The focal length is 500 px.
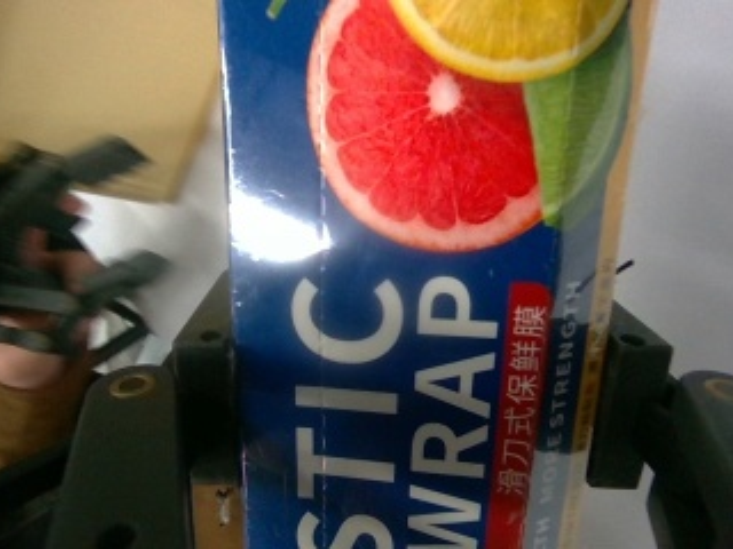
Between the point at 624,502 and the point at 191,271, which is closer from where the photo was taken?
the point at 624,502

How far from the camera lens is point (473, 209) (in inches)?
2.53

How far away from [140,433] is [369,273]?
0.035 meters

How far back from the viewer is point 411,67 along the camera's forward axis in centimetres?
6.1

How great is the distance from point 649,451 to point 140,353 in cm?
38.6

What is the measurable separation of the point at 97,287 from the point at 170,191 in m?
0.157

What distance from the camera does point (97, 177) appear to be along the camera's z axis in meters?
0.256

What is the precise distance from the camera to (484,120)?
6.1cm

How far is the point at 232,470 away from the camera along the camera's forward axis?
77 mm

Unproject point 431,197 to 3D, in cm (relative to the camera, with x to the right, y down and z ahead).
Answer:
(0.8, -1.0, 6.5)

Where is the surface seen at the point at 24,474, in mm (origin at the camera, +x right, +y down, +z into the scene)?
(-44, 26, 62)

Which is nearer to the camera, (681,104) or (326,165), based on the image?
(326,165)

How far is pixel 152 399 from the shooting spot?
6.6 centimetres

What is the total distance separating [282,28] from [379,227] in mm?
28

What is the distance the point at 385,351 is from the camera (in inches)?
2.77

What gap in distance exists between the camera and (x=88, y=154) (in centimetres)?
24.6

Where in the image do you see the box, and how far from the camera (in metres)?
[413,172], 0.064 metres
